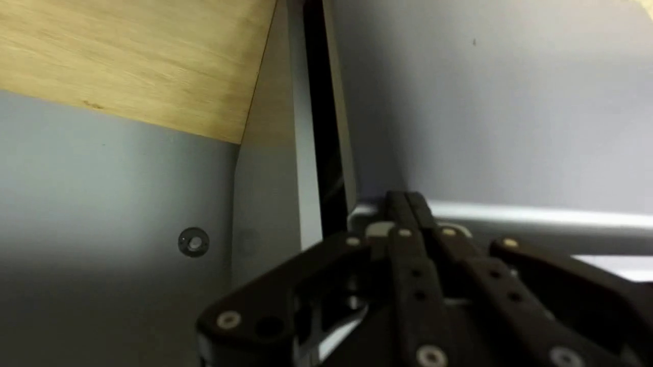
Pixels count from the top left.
Query: distance camera point column 419, row 229
(Unit: millimetres)
Result: 133 millimetres
Query: Estimate depth: point column 442, row 300. (Unit: millimetres)
Result: 87 millimetres
Query: Estimate the distance from the camera to point column 194, row 116. (Unit: millimetres)
Result: 622 millimetres
Query: Calculate the distance from point column 442, row 300 to point column 405, row 349. (Unit: millimetres)
Result: 21 millimetres
Query: what is distance of point column 405, row 349 to the camera
(Unit: millimetres)
Result: 70 millimetres
Query: I want to know how far point column 240, row 299 is from the camera. (Unit: millimetres)
Result: 93 millimetres
